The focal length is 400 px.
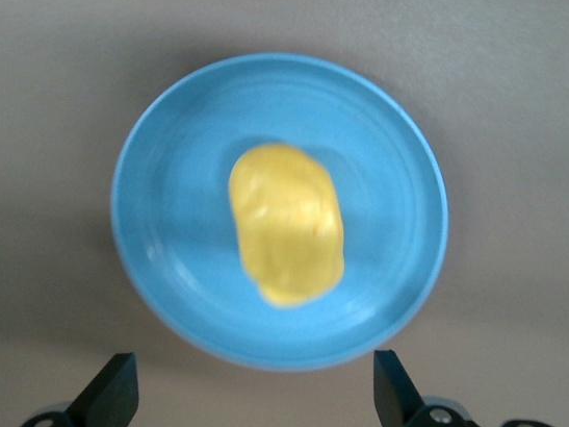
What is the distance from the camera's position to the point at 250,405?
1.029 feet

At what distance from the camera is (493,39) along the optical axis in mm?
207

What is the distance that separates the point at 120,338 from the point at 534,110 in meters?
0.31

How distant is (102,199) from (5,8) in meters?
0.12

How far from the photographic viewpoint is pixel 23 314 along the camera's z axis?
0.31m

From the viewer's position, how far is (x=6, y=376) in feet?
1.09

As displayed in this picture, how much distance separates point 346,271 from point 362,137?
84 millimetres

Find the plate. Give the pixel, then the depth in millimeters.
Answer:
(165, 211), 256 millimeters

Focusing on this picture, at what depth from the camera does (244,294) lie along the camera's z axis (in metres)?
0.27

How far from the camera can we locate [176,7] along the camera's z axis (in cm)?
22.0

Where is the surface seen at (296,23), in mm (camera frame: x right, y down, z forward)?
(7, -102, 215)

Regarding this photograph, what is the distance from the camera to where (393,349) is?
0.919 ft

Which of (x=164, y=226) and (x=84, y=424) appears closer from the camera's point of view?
(x=84, y=424)

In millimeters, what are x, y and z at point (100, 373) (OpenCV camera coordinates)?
(-61, 53, 131)

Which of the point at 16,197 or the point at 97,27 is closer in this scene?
the point at 97,27

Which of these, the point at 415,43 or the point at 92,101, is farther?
the point at 92,101

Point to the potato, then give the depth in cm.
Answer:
(286,224), 20.4 cm

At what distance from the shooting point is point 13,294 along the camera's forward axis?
30.2cm

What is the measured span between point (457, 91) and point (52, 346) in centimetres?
34.1
